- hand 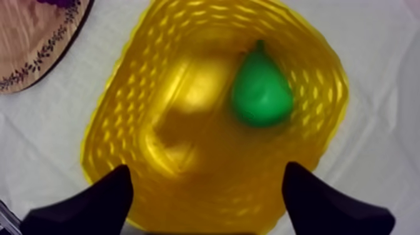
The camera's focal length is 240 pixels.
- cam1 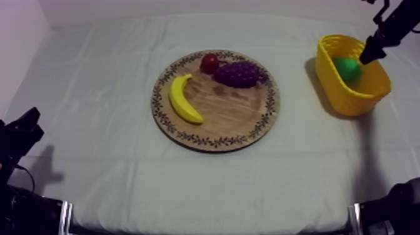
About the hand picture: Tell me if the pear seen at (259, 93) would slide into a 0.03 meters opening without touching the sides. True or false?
False.

